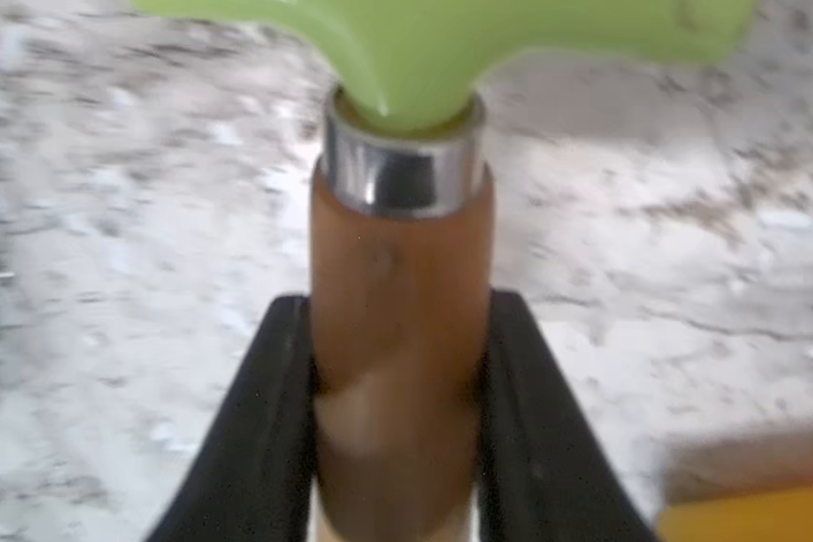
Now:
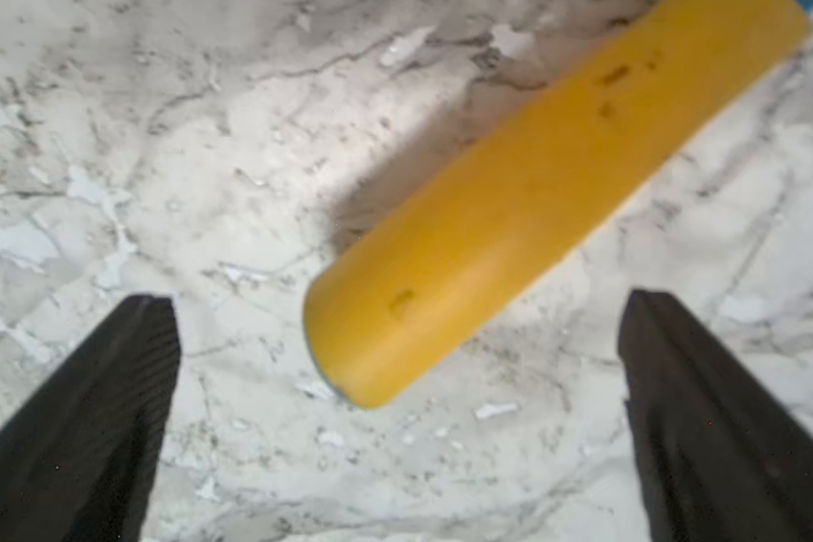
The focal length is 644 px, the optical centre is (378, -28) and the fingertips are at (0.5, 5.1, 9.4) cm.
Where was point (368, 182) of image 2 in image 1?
[733, 444]
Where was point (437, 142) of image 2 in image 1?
out of view
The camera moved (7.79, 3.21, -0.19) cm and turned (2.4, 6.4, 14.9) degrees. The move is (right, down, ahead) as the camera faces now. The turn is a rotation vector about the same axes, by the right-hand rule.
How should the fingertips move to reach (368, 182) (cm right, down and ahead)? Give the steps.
Same point in image 1: (733, 444)
Lens distortion: small
Corrected for the turn = (733, 444) rotated by (-2.4, -6.4, -14.9) degrees = (759, 359)
Shift in x = 759 - 368 = 391 px
Pixels from centre = 759 - 378 = 381 px
Depth = (focal length × move right - pixels from centre × move ahead) / shift = (644 × 7.79 - 381 × (-0.19)) / 391 = (5016.76 - (-72.39)) / 391 = 5089.15 / 391 = 13.0 cm
Right of the camera ≈ -0.2 cm
Down from the camera ≈ 4.0 cm
From the fingertips = (right, down, depth) - fingertips = (-0.2, 4.0, 13.0) - (0.5, 5.1, 9.4) = (-0.7, -1.1, 3.6) cm
If I closed now, would that point be between the fingertips? no
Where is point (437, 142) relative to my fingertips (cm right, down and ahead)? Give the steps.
Same point in image 1: out of view, so can't triangulate
Depth ≈ 12.7 cm
Right of the camera ≈ 1.2 cm
Down from the camera ≈ 3.1 cm
From the fingertips = (right, down, depth) - fingertips = (1.2, 3.1, 12.7) - (0.5, 5.1, 9.4) = (0.7, -2.0, 3.3) cm
If I closed now, would that point be between the fingertips? no
